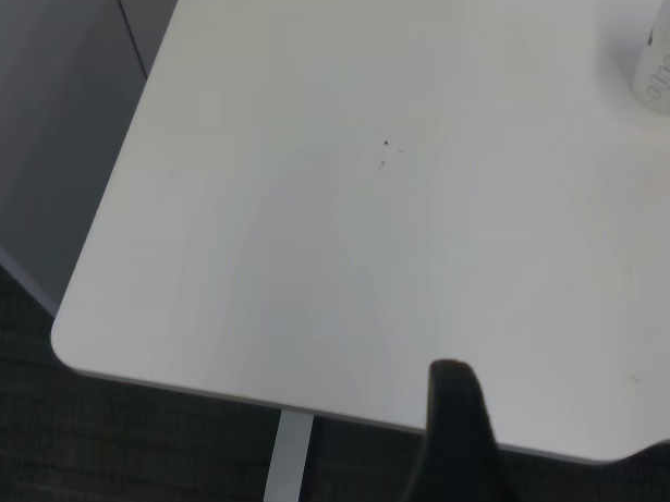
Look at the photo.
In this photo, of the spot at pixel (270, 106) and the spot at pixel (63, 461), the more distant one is the spot at pixel (63, 461).
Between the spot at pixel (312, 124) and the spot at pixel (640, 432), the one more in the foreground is the spot at pixel (640, 432).
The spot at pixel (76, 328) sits 50.1 cm from the camera.
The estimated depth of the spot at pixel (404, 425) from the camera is 46.5 cm.
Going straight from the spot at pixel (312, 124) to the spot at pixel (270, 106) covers 4.2 cm.
